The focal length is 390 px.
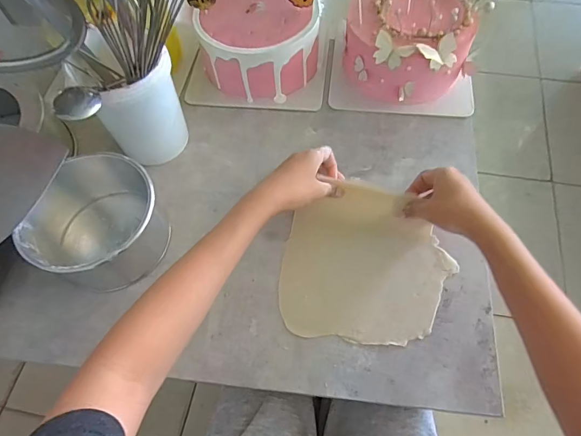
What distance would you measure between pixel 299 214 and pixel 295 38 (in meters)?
0.241

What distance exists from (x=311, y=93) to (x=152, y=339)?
43.8 centimetres

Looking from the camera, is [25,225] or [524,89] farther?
[524,89]

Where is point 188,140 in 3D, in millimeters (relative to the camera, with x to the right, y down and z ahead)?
(-146, -112, 570)

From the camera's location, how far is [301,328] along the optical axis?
434 millimetres

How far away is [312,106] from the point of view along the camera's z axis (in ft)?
1.954

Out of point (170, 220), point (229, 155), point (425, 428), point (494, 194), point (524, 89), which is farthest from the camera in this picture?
point (524, 89)

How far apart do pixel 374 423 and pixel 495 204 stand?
0.862 m

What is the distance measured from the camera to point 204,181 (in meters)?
0.535

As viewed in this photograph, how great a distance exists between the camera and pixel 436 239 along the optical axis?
475 millimetres

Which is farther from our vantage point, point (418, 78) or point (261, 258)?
point (418, 78)

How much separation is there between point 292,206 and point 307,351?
15.9cm

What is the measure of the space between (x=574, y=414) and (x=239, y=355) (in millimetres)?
299

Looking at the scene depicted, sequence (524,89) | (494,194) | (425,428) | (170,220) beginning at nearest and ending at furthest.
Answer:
1. (425,428)
2. (170,220)
3. (494,194)
4. (524,89)

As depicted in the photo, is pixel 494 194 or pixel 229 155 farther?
pixel 494 194

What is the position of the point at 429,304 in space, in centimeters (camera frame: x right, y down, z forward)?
(15.8, 9.8, 43.9)

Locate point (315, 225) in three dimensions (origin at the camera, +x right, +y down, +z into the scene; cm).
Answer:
(3.1, 0.9, 49.7)

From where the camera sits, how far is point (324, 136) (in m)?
0.566

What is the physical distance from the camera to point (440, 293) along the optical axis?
1.455ft

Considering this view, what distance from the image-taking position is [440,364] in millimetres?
408

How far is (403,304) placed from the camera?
1.448ft

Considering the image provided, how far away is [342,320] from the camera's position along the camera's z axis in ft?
1.437

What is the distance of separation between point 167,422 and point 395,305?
0.617 metres
